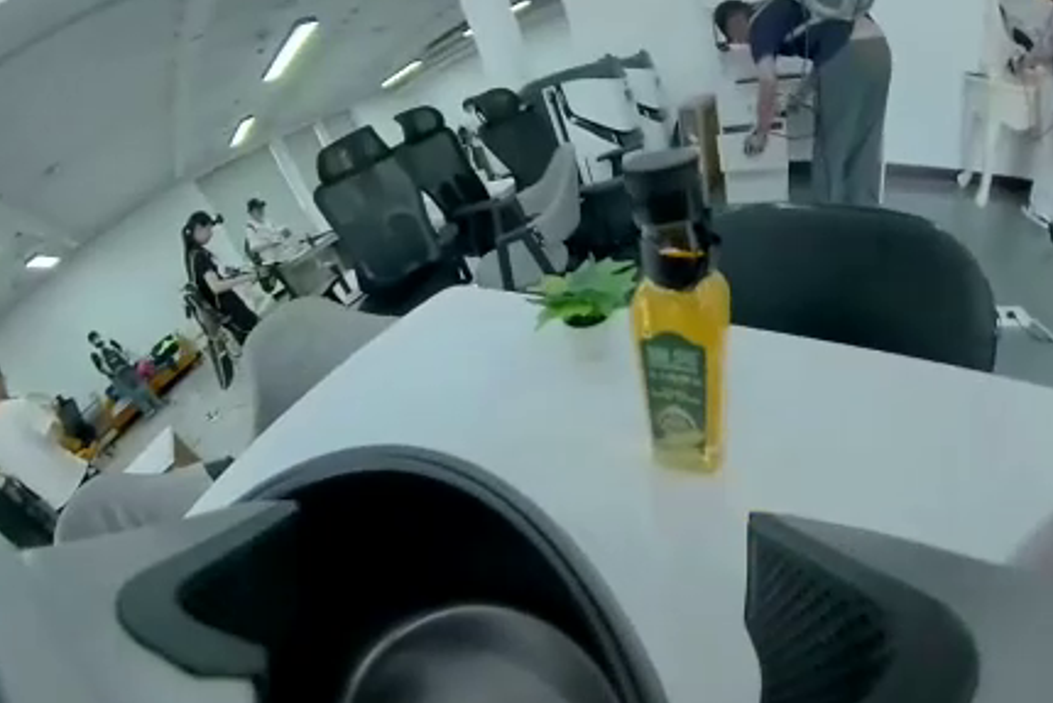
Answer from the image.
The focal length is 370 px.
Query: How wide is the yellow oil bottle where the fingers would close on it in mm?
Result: The yellow oil bottle: about 48 mm.
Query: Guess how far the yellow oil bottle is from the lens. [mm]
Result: Estimated at 172 mm.
